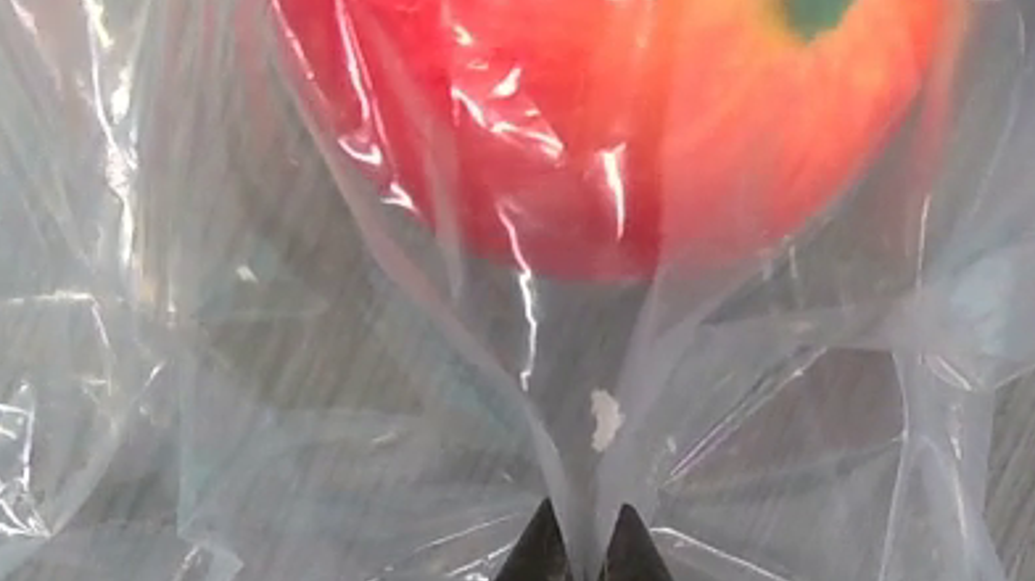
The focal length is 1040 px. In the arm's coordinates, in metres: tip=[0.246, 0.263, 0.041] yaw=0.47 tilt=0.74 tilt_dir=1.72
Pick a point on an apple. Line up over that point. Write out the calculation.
Apple: pixel (605, 1)
Where the gripper would land: (543, 474)
Gap right in the image ≈ 0.010 m
Gap up in the image ≈ 0.077 m
Image right, in the arm's axes = (cos(yaw), sin(yaw)) = (cos(0.47), sin(0.47)) = (0.892, 0.453)
Image up, in the arm's axes = (-sin(yaw), cos(yaw)) = (-0.453, 0.892)
Move = gap right × image right + gap up × image up = 0.010 × (0.892, 0.453) + 0.077 × (-0.453, 0.892) = (-0.026, 0.073) m
New position = tip + move = (0.246, 0.263) + (-0.026, 0.073) = (0.220, 0.336) m
Distance to move = √((-0.026)² + 0.073²) = 0.077 m
Lined up already (within 0.02 m)? 0.077 ≥ 0.02, so no
